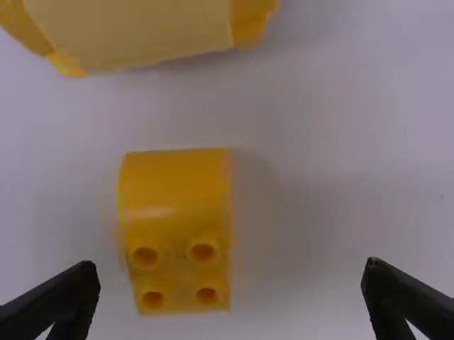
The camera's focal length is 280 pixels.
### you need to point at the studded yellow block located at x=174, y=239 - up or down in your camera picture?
Up.

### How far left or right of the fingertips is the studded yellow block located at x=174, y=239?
Left 1.5 centimetres.

